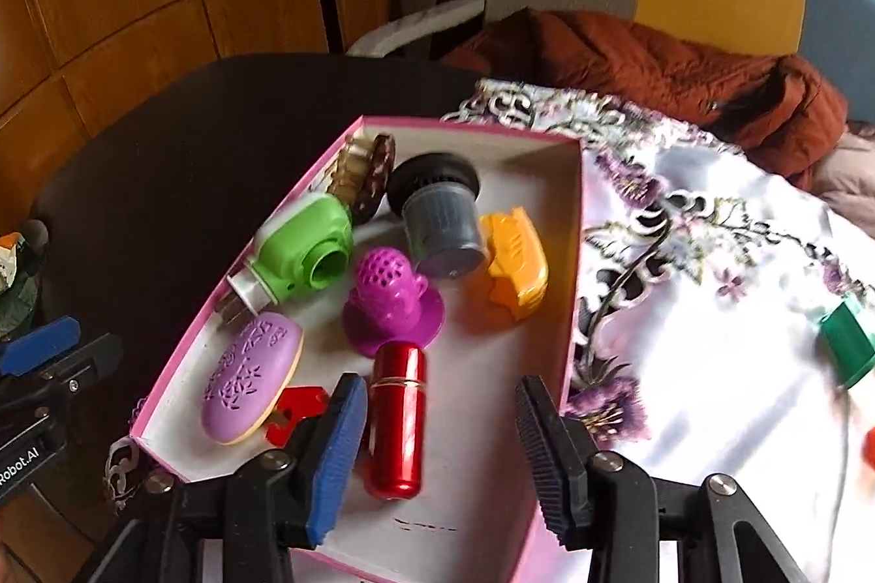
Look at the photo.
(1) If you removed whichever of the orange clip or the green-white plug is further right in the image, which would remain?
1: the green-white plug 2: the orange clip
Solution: 1
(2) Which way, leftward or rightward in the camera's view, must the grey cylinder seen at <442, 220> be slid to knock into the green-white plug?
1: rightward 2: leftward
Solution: 2
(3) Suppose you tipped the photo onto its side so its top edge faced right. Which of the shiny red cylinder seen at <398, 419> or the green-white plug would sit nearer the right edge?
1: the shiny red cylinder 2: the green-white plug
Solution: 2
